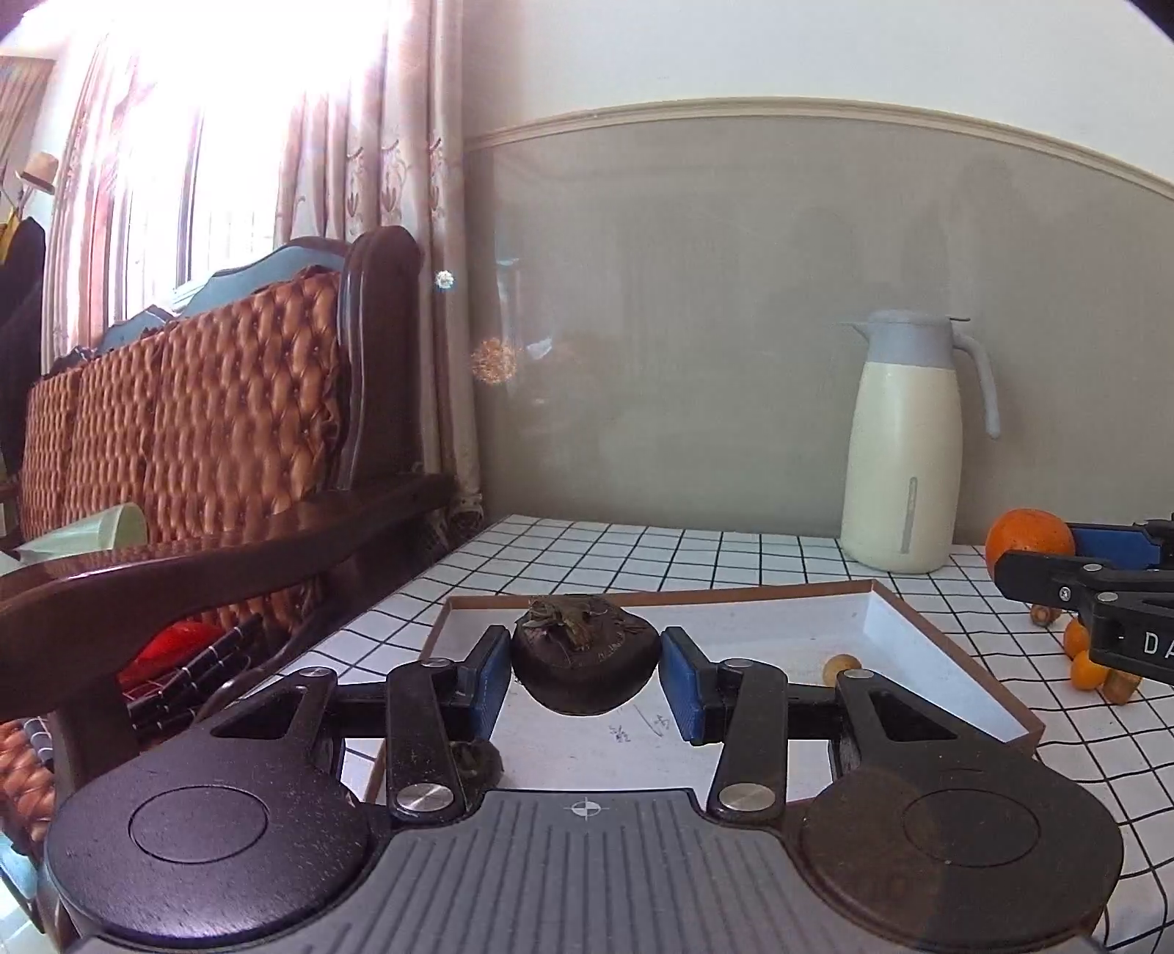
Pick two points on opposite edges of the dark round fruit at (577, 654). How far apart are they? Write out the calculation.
Actual size ≈ 3.7 cm
Edge pixels: (517, 624), (642, 687)
Size in the image = √((642 − 517)² + (687 − 624)²) = 140 px
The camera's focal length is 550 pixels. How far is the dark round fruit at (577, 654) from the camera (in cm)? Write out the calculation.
Distance from the camera = focal length × actual size ÷ size in the image = 550 × 3.7 ÷ 140 = 14.5 cm
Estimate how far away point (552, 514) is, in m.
0.773
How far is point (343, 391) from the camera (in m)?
0.611
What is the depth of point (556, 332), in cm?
70.8
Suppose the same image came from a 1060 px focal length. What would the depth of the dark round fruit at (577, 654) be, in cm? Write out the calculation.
Distance from the camera = focal length × actual size ÷ size in the image = 1060 × 3.7 ÷ 140 = 28.0 cm
